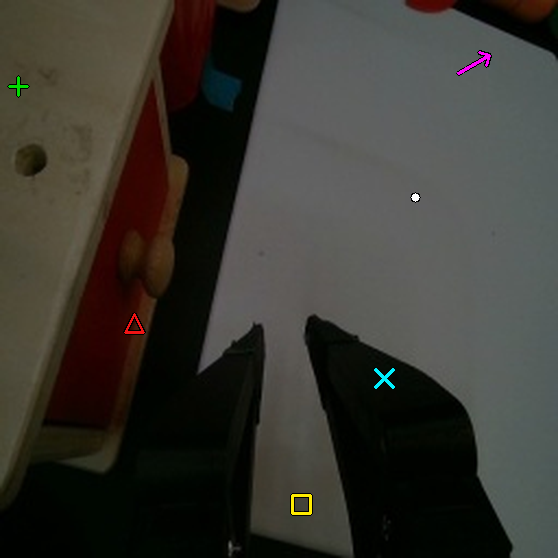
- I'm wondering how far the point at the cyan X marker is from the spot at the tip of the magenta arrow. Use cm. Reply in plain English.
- Straight-line distance, the spot at the tip of the magenta arrow to the point at the cyan X marker: 30.5 cm.
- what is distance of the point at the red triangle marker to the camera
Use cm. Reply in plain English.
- The point at the red triangle marker sits 18.1 cm from the camera.
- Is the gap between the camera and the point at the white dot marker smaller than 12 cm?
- nope
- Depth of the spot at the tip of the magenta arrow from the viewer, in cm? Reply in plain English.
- In this image, the depth of the spot at the tip of the magenta arrow is roughly 29.0 cm.
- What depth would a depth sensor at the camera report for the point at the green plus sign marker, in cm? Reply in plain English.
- The point at the green plus sign marker lies at roughly 10.5 cm from the camera.
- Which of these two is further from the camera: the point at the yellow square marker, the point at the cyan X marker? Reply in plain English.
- Ranking the point at the yellow square marker and the point at the cyan X marker by depth, the farther comes out as the point at the yellow square marker.
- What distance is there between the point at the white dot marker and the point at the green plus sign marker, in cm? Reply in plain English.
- The distance from the point at the white dot marker to the point at the green plus sign marker is 22.5 cm.
